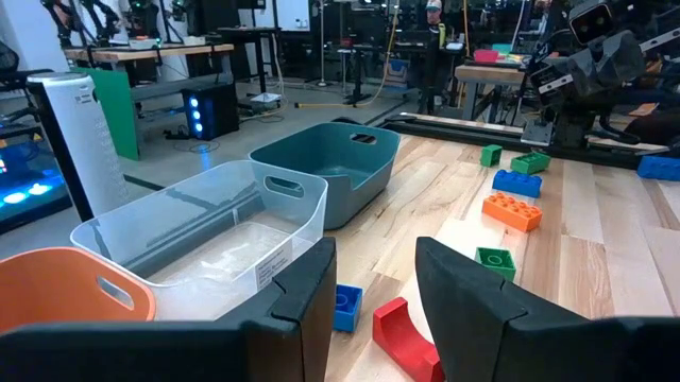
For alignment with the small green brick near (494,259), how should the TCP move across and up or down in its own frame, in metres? Right by 0.137 m / down by 0.119 m.
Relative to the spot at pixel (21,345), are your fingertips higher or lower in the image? Higher.
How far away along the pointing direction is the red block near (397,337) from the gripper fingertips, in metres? 0.112 m.
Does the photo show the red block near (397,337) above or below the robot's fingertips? Below.
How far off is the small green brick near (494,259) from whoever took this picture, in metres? 0.336 m.
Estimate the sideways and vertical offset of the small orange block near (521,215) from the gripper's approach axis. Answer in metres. Right by 0.196 m / down by 0.103 m.
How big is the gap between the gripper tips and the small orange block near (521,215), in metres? 0.349 m.
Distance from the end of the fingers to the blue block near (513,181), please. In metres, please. 0.436 m.
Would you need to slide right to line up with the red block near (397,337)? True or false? True.
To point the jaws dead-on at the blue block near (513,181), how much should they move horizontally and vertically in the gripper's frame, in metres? Right by 0.227 m / down by 0.091 m.
